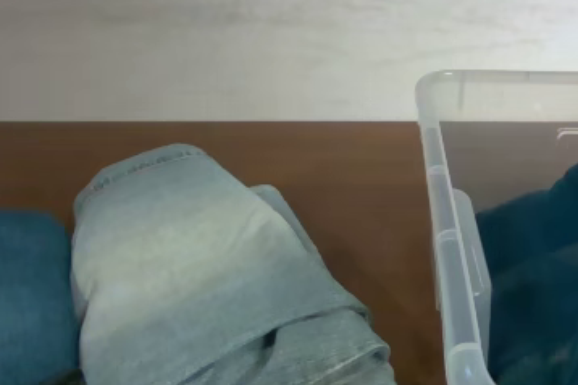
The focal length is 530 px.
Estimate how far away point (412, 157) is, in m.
0.545
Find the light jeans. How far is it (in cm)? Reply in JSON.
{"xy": [236, 353], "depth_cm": 26.0}
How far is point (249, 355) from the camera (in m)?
0.262
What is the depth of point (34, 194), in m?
0.490
